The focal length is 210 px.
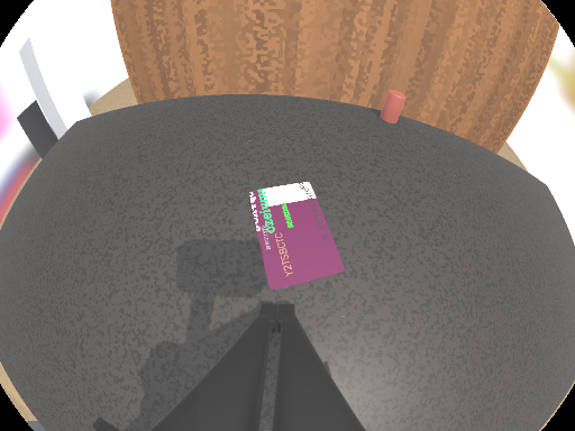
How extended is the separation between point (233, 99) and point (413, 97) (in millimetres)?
525

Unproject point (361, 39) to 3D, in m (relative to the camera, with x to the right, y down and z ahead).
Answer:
(0.186, -0.444, 0.367)

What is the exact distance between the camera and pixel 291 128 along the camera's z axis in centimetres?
23.4

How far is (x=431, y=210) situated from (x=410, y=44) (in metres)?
0.502

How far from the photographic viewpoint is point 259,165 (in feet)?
0.638

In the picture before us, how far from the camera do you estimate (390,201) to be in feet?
0.580

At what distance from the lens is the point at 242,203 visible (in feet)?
0.551

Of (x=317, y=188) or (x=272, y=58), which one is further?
(x=272, y=58)

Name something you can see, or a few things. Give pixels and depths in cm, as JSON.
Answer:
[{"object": "cylinder", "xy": [392, 106], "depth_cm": 24.0}, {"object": "card", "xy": [293, 236], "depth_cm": 15.2}]

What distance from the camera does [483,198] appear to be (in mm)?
192

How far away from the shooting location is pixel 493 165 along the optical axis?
247 mm

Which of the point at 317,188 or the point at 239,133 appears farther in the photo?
the point at 239,133

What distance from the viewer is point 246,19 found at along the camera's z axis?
1.146 feet

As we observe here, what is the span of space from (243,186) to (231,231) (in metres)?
0.045

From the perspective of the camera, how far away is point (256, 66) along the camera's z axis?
0.467 m

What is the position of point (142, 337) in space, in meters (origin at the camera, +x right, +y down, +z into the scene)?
(-0.101, 0.085, 0.101)

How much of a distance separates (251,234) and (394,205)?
0.427 ft

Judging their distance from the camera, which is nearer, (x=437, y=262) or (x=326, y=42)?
(x=437, y=262)
